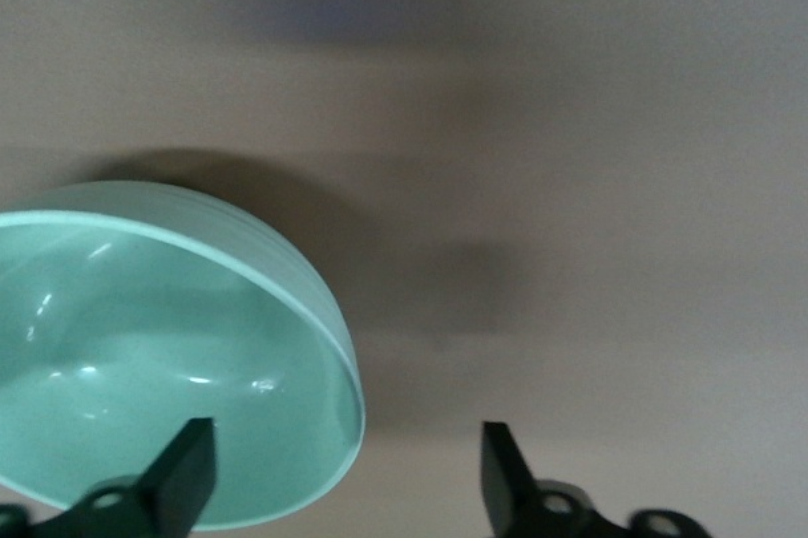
Q: in the end effector's frame, how should the end effector translate to align with the green bowl at (132, 342) in cm? Tell me briefly.
Jog 8.6 cm left and 2.1 cm up.

How far into the scene is the green bowl at (132, 342), counting from the camera in cm? Tell me briefly.
19.6 cm.

